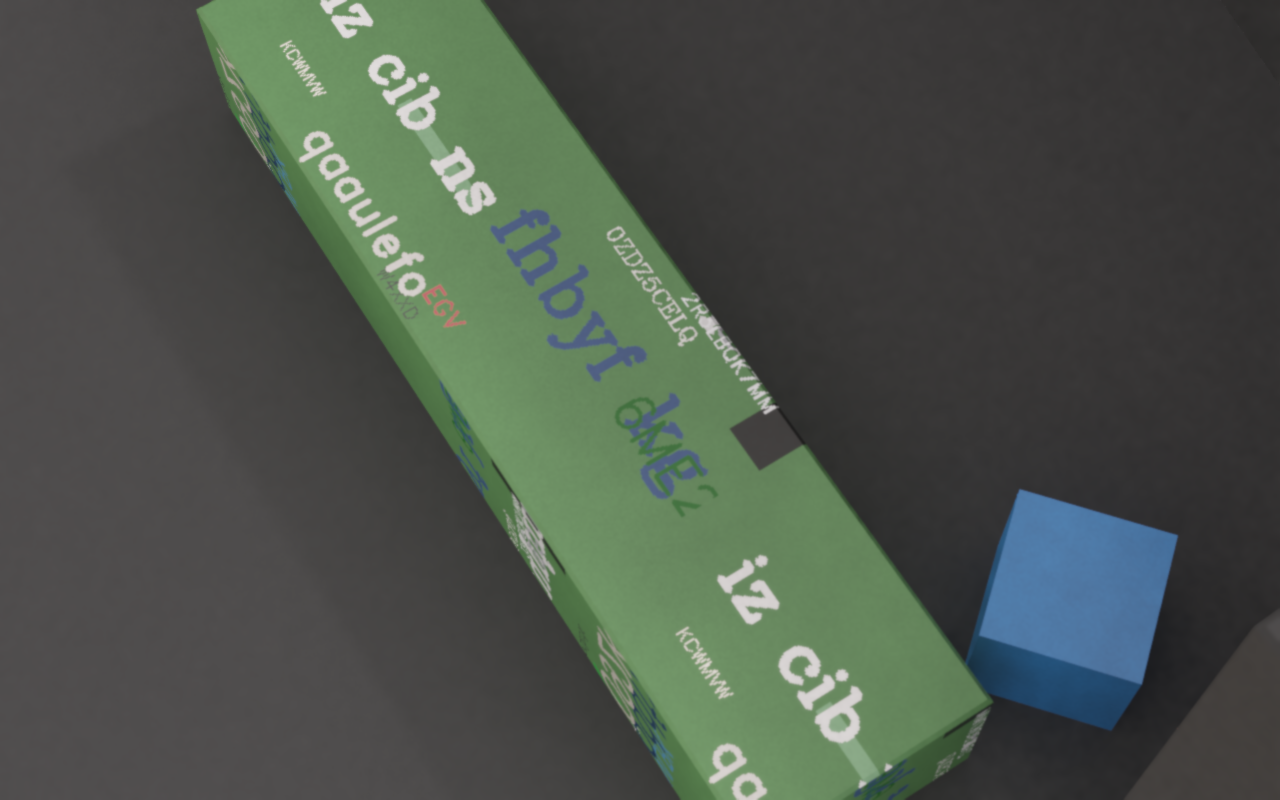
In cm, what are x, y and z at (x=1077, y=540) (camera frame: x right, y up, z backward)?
(7.8, -2.5, -39.3)

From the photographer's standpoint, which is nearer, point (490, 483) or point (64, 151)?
point (490, 483)

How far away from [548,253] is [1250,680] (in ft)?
0.605

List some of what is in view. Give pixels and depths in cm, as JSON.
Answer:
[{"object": "cube", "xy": [1070, 609], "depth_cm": 38.8}]

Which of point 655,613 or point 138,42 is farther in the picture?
point 138,42

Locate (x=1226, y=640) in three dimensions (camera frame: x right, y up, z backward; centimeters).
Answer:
(11.0, -4.5, -41.5)

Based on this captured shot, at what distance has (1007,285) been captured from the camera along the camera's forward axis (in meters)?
0.447

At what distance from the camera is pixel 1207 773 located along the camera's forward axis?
0.287 metres

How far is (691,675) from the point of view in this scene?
375 mm

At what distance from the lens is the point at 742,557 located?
1.259ft

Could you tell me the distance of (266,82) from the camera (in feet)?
1.394

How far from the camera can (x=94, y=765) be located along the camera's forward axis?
40.8 cm

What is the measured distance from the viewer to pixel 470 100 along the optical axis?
16.64 inches

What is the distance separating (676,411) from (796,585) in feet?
0.128

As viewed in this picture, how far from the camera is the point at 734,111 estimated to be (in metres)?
0.465

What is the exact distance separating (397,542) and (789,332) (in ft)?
0.291

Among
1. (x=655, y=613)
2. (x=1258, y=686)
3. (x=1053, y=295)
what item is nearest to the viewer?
(x=1258, y=686)

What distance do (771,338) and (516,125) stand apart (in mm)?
68
